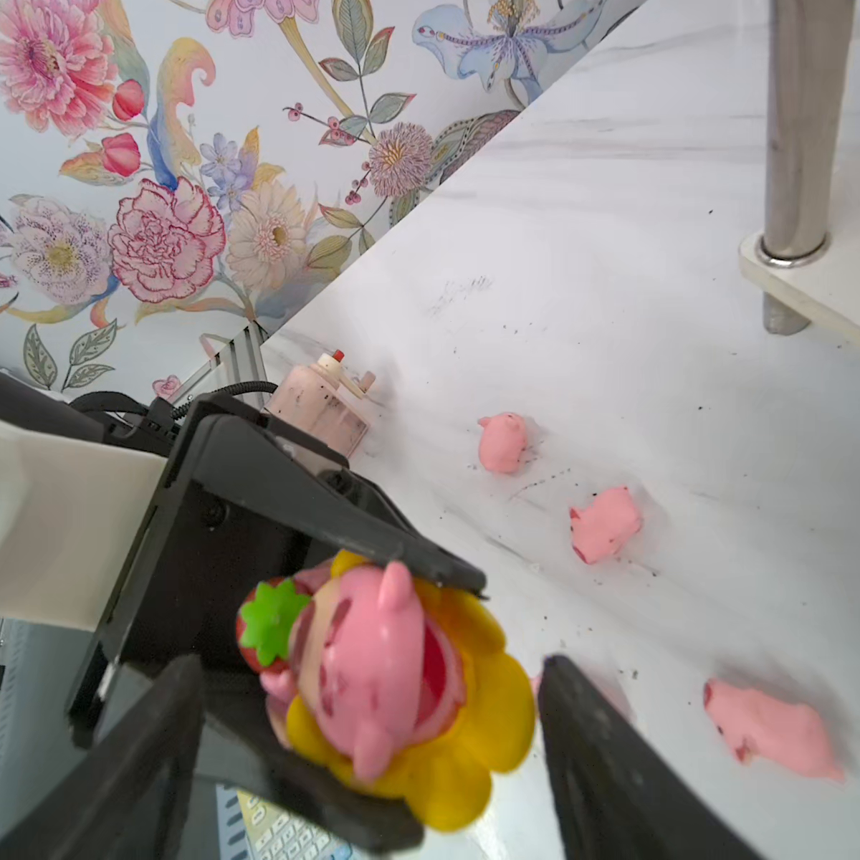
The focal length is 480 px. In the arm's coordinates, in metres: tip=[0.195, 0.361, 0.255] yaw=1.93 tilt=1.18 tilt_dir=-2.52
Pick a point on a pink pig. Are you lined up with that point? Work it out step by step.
Pink pig: pixel (774, 729)
Where the gripper would land if it went straight down: (361, 681)
Offset right in the picture ≈ 0.076 m
Offset up in the picture ≈ 0.000 m
Picture right, in the arm's axes = (cos(yaw), sin(yaw)) = (cos(1.93), sin(1.93)) = (-0.352, 0.936)
Picture up, in the arm's axes = (-sin(yaw), cos(yaw)) = (-0.936, -0.352)
Move = offset right × picture right + offset up × picture up = 0.076 × (-0.352, 0.936) + 0.000 × (-0.936, -0.352) = (-0.027, 0.071) m
Target = tip + move = (0.195, 0.361) + (-0.027, 0.071) = (0.168, 0.432) m
Length of the move = √((-0.027)² + 0.071²) = 0.076 m
Lined up (within 0.02 m)? 0.076 ≥ 0.02, so no
